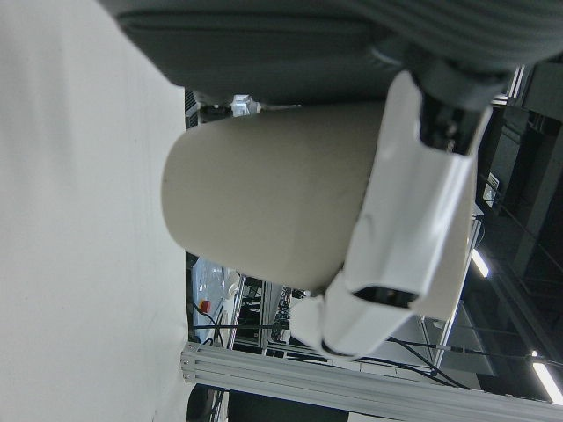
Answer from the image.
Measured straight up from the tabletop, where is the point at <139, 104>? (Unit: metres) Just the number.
0.000
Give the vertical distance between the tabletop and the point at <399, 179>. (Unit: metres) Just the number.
0.231
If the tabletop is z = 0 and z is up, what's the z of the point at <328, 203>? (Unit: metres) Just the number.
0.218
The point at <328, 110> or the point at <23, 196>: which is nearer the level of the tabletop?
point at <23, 196>
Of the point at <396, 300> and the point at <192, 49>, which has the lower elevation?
point at <192, 49>
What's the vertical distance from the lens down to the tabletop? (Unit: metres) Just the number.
0.218
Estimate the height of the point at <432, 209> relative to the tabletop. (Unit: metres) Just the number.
0.237
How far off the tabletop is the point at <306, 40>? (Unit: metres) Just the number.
0.210
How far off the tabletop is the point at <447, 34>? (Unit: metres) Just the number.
0.232
